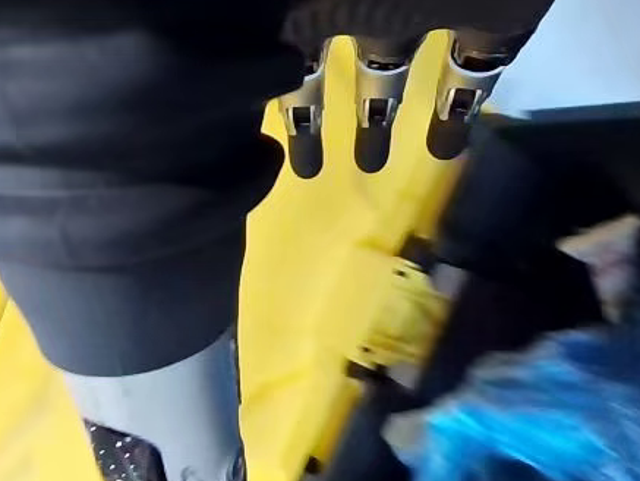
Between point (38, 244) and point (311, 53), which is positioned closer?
point (38, 244)

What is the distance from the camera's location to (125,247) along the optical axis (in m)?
0.050

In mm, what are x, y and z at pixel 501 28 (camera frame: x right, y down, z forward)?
(35, -40, 86)

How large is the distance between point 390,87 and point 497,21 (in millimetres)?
73

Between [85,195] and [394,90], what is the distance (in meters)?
0.127

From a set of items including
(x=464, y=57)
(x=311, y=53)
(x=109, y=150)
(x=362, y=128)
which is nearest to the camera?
(x=109, y=150)

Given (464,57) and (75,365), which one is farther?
(464,57)

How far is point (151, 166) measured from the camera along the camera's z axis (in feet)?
0.166

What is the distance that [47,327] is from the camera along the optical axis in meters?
0.052

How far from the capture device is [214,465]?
0.061 meters

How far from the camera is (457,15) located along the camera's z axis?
7.8cm

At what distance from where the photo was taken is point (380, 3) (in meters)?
0.072

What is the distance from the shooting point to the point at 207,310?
58 mm

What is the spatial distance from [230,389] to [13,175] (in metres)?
0.039

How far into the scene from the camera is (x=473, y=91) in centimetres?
14.0

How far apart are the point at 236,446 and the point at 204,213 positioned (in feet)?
0.118

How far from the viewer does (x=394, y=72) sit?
0.145 meters

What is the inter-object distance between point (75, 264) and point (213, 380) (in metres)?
0.023

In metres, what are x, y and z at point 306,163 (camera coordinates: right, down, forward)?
(-0.005, -0.030, 0.173)

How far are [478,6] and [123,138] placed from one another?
63 mm

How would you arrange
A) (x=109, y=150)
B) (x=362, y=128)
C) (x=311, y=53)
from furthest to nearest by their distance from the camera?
(x=362, y=128) > (x=311, y=53) > (x=109, y=150)

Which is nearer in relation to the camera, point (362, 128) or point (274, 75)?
point (274, 75)

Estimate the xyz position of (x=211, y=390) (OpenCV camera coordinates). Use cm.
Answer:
(-1.5, 2.0, 6.0)
